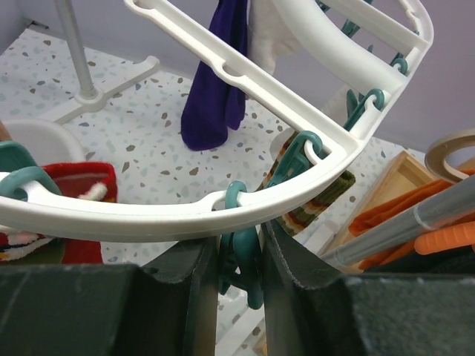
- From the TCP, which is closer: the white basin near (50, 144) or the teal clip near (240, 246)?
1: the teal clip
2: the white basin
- 1
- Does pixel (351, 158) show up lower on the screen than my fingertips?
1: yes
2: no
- 2
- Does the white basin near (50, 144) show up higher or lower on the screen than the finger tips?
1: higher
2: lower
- 1
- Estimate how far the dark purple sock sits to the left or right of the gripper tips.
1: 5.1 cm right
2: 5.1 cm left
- 2
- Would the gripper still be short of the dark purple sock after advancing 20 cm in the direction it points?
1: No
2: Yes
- 2
